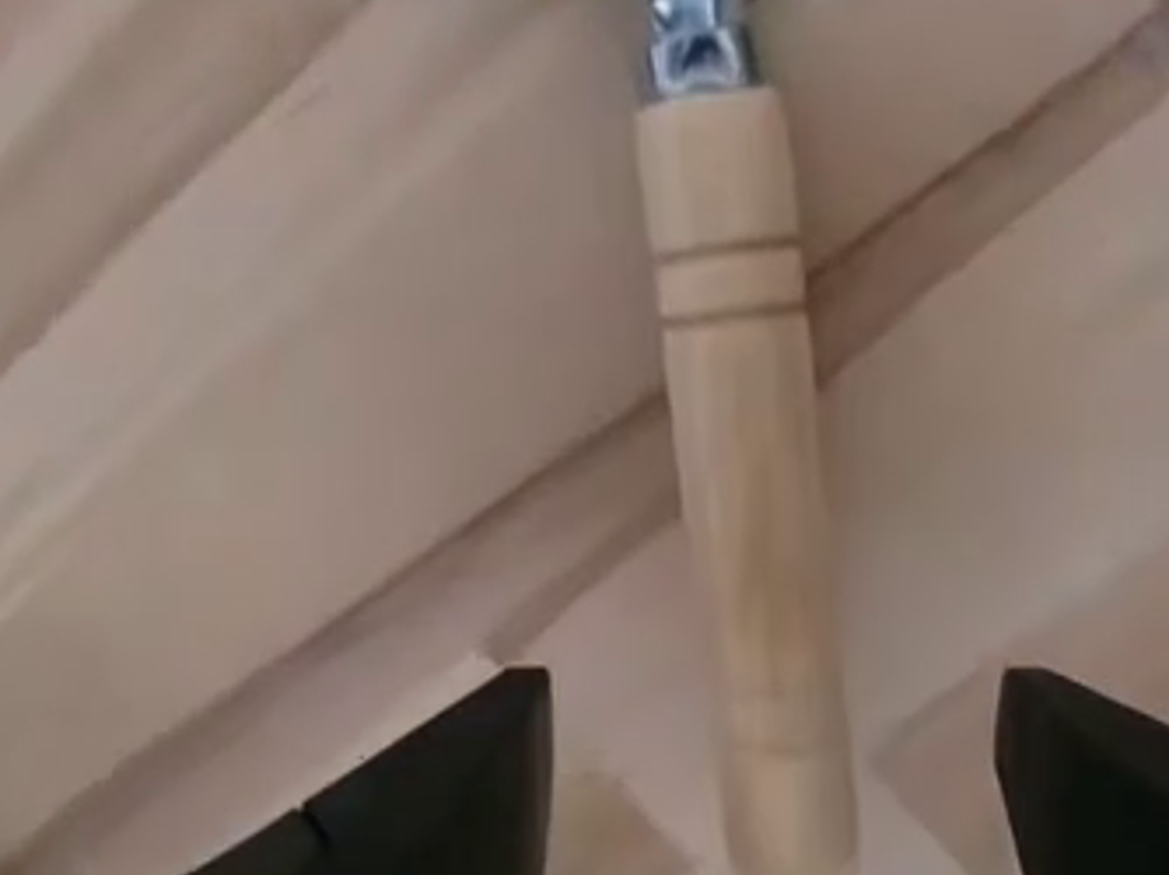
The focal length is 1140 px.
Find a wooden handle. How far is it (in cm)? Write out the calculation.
Pixel: (715, 138)
Opposite edges: (685, 502), (821, 485)
Size in pixels = sqrt((821 - 685)**2 + (502 - 485)**2) = 137 px
Actual size ~ 1.6 cm
Distance from the camera = focal length * actual size / size in pixels = 1140 * 1.6 / 137 = 13.3 cm
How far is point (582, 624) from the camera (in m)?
0.155
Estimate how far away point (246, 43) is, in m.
0.134
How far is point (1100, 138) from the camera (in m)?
0.133
